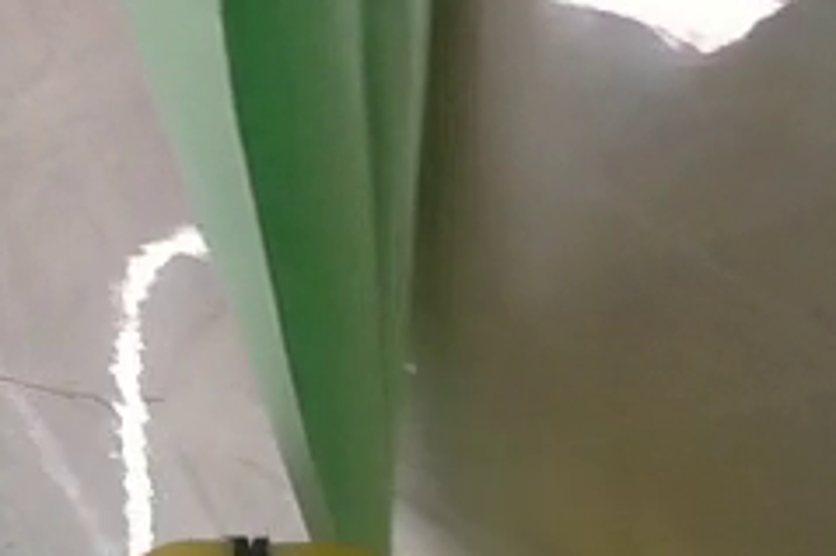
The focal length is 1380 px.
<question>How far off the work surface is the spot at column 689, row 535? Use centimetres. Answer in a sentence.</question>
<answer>Relative to the work surface, the height of the spot at column 689, row 535 is 0.0 cm.</answer>
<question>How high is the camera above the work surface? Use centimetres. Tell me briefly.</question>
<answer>The camera is 6.0 cm above the work surface.</answer>
